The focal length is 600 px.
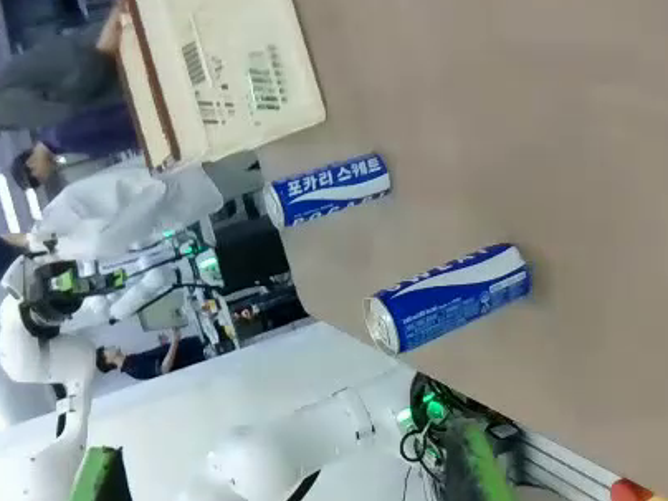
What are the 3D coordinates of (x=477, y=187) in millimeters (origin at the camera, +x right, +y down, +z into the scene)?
(126, -56, 513)

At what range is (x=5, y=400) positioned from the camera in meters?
3.923

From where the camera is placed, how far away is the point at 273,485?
2.911 ft

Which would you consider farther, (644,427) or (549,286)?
(549,286)

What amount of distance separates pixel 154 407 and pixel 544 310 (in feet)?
5.361

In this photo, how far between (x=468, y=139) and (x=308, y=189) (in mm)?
194

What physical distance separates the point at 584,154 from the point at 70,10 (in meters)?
7.065

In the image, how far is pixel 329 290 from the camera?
976 mm

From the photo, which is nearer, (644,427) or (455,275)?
(644,427)

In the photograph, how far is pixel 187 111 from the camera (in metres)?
0.688

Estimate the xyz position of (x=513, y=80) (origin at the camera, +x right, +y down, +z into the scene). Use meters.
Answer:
(0.136, -0.129, 0.422)

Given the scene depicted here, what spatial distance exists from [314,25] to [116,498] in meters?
0.674

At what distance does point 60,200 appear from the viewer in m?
1.850

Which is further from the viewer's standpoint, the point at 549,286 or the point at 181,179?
the point at 181,179

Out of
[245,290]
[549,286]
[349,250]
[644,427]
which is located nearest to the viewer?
[644,427]

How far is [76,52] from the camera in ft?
5.545

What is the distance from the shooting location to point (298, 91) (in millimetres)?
744

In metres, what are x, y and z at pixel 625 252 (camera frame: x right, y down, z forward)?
(0.197, -0.001, 0.368)

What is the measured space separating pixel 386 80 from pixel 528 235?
0.767ft

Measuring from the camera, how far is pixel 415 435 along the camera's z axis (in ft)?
3.175

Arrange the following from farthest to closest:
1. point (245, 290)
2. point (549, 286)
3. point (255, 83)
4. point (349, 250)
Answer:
point (245, 290)
point (349, 250)
point (255, 83)
point (549, 286)

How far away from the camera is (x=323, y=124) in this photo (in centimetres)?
78.3

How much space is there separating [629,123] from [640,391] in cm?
19.0
